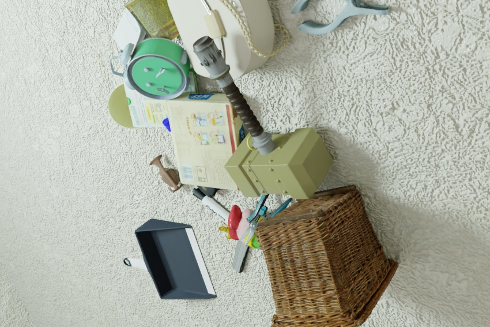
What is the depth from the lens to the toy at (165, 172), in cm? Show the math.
Edges: (155, 157), (179, 188)
Physical span across the view ≈ 10.0 cm
Apparent span = √((179 - 155)² + (188 - 157)²) = 39 px
Focal length ≈ 530 px
Distance = focal length × physical span / apparent span = 530 × 10.0 / 39 = 135.9 cm
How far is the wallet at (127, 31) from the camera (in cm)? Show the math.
Edges: (123, 12), (144, 37)
Physical span across the view ≈ 7.6 cm
Apparent span = √((144 - 123)² + (37 - 12)²) = 33 px
Distance = focal length × physical span / apparent span = 530 × 7.6 / 33 = 122.1 cm
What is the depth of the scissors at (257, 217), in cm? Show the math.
Edges: (289, 197), (255, 248)
Physical span across the view ≈ 13.0 cm
Apparent span = √((289 - 255)² + (248 - 197)²) = 61 px
Distance = focal length × physical span / apparent span = 530 × 13.0 / 61 = 113.0 cm
